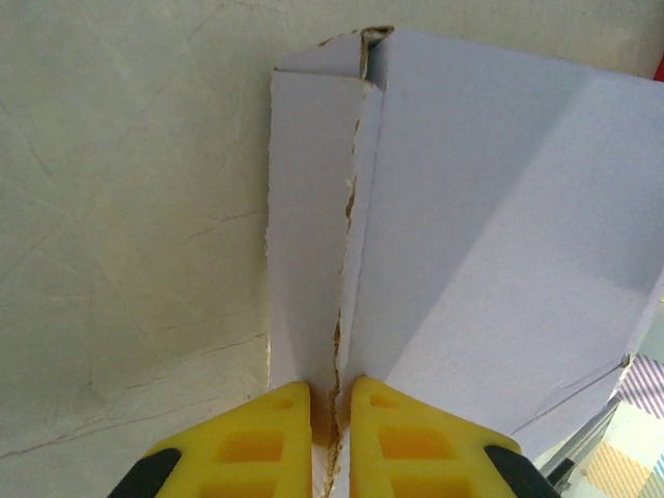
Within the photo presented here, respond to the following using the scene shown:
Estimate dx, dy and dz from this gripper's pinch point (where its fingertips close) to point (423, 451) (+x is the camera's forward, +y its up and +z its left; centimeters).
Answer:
(-2.1, 0.0, -1.6)

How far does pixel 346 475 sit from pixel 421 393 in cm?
2.8

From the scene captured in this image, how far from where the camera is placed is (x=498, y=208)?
9.6 cm

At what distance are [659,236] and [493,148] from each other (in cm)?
14.8

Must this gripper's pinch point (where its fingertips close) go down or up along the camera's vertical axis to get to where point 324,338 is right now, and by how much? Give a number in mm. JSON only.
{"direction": "up", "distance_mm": 18}

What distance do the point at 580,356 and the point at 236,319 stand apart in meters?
0.162

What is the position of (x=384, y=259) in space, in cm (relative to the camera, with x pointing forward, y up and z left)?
(7.9, -0.2, -1.1)

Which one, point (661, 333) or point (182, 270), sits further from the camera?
point (661, 333)

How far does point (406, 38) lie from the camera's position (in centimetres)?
6.4

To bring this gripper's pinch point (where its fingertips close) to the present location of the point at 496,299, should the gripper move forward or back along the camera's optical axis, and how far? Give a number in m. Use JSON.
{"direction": "forward", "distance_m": 0.019}

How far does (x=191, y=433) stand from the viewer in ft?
0.221

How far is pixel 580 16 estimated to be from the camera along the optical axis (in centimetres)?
15.1

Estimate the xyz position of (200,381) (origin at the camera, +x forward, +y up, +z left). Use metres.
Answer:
(0.101, -0.033, 0.031)

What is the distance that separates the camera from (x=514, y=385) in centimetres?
14.7

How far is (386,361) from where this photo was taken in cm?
9.2

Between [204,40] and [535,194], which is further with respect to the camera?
[535,194]

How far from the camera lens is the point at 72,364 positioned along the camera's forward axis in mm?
79

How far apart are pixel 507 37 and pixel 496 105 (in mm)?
65

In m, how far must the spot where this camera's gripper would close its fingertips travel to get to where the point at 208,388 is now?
0.033

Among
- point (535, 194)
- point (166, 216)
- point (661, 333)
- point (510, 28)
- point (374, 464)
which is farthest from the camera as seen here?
point (661, 333)

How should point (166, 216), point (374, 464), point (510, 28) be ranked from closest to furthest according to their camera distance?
point (374, 464), point (166, 216), point (510, 28)

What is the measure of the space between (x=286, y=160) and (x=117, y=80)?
0.032m

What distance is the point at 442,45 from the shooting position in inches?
2.71

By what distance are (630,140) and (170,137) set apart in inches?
5.27

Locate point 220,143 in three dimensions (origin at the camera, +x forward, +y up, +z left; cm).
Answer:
(8.2, 2.2, 2.1)

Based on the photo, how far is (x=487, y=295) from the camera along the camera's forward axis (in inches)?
4.24
